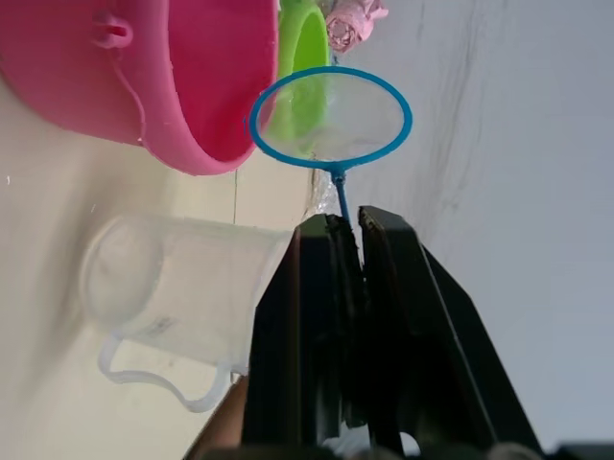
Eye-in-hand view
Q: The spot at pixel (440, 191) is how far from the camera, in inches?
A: about 25.8 inches
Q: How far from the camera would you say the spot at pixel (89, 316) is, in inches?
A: about 8.8 inches
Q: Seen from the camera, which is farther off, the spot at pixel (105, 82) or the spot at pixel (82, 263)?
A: the spot at pixel (82, 263)
